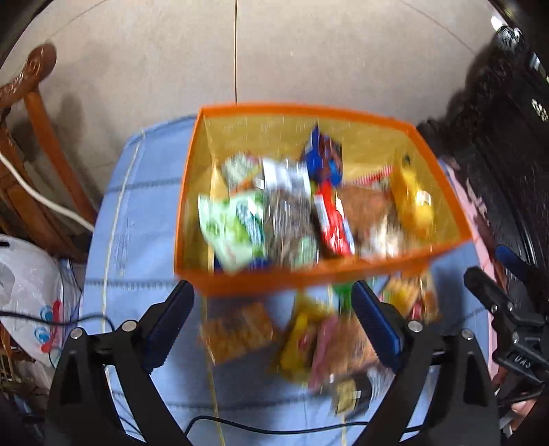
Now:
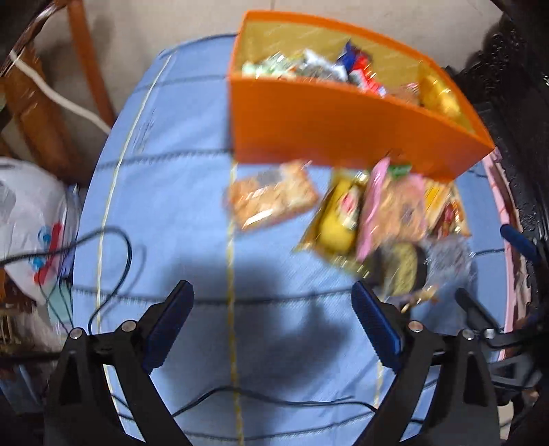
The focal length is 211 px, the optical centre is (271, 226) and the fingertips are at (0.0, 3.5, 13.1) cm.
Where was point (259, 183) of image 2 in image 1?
[225, 329]
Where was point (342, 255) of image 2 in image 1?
[302, 375]
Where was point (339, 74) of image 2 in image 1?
[302, 188]
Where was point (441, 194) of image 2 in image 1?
[410, 293]
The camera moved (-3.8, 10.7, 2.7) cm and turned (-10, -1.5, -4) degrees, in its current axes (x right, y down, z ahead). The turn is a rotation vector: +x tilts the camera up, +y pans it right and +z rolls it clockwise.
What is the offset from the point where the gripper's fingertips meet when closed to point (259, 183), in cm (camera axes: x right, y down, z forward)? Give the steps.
Match in image 1: (225, 329)
Lens distortion: too large to triangulate
Depth by eye ≈ 19.0 cm
Right of the camera ≈ -1.2 cm
Down from the camera ≈ -4.0 cm
From the fingertips = (right, down, depth) - fingertips = (-1.2, -4.0, 19.0) - (0.0, 3.5, 13.1) = (-1.2, -7.5, 5.9) cm
If I closed now, would that point be between the fingertips? no
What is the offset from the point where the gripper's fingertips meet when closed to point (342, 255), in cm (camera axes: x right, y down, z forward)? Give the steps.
Match in image 1: (302, 375)
Lens distortion: too large to triangulate
Depth by eye ≈ 18.9 cm
Right of the camera ≈ 6.6 cm
Down from the camera ≈ 2.6 cm
From the fingertips = (right, down, depth) - fingertips = (6.6, 2.6, 18.9) - (0.0, 3.5, 13.1) = (6.6, -0.9, 5.8) cm
If I closed now, would that point be between the fingertips? no
